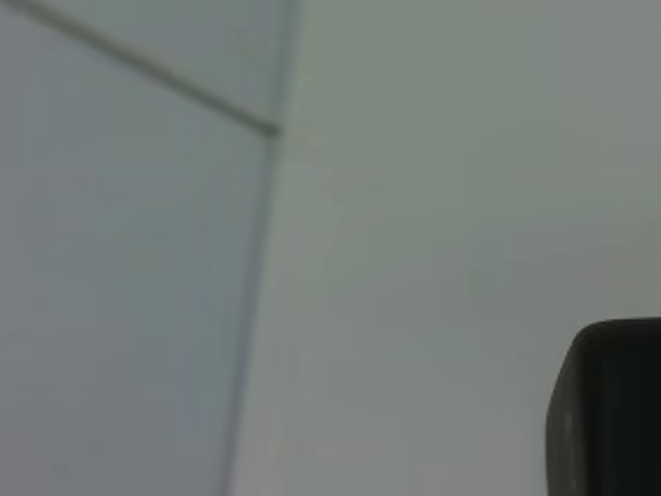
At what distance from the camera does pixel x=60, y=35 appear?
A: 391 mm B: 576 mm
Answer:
A
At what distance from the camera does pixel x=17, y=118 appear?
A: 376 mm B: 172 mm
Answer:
A
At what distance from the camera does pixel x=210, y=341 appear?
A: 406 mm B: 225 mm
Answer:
A
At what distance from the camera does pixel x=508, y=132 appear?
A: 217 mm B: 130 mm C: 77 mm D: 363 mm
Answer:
D
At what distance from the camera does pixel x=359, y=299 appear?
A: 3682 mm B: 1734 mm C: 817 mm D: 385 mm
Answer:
D
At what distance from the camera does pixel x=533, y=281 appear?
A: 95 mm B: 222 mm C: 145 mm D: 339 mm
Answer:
D
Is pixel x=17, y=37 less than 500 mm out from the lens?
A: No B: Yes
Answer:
B
